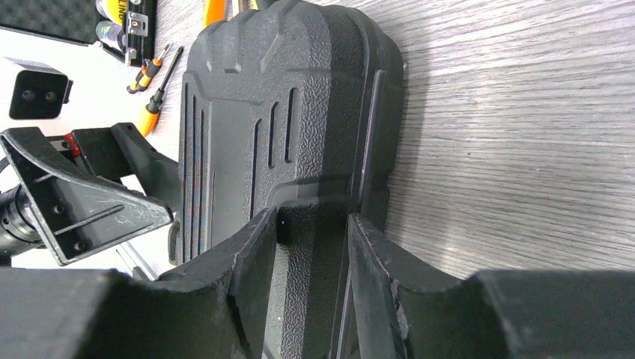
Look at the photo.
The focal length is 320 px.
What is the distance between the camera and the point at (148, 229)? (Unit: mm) About 229 millimeters
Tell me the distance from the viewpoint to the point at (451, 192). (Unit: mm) About 155 millimeters
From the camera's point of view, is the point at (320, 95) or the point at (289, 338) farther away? The point at (289, 338)
